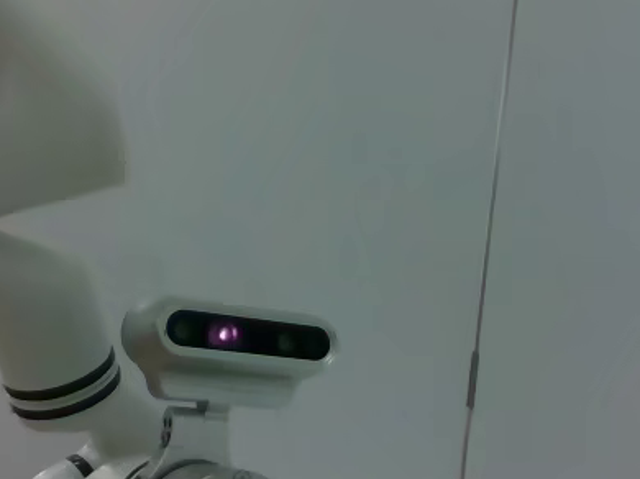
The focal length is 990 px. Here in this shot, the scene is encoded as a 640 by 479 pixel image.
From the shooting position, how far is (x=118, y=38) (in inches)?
28.34

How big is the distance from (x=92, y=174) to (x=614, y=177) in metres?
0.419

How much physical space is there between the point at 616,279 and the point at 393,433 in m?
0.197

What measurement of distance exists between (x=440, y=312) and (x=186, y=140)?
0.728ft

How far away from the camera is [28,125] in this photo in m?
0.407

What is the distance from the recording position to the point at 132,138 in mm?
722

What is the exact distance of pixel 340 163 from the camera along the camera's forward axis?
2.348 ft

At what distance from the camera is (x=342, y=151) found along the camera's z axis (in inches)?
28.15

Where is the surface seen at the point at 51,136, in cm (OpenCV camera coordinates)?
(-10.9, -4.2, 41.2)

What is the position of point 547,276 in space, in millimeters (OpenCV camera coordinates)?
(164, 27, 716)

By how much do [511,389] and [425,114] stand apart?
210 millimetres

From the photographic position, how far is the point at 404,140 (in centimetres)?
71.3

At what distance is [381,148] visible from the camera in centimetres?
71.4

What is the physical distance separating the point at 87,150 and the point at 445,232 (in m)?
0.352

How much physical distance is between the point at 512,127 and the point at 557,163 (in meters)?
0.041

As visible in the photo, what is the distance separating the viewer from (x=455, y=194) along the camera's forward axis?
714mm

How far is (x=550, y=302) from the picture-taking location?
2.351 ft

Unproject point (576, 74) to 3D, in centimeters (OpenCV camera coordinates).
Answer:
(18.2, -11.6, 70.7)
